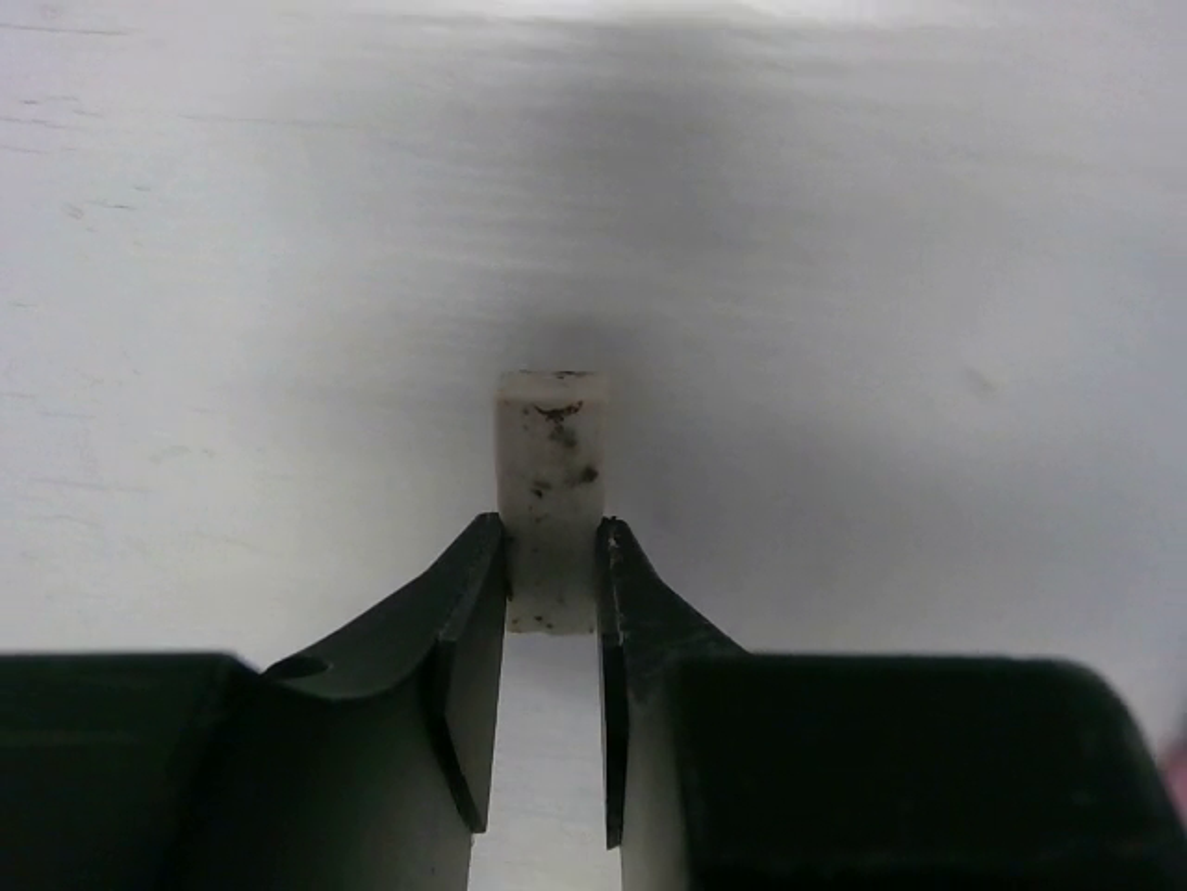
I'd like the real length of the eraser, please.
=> 2.1 inches
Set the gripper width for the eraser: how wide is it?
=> 0.8 inches
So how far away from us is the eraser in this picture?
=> 5.3 inches
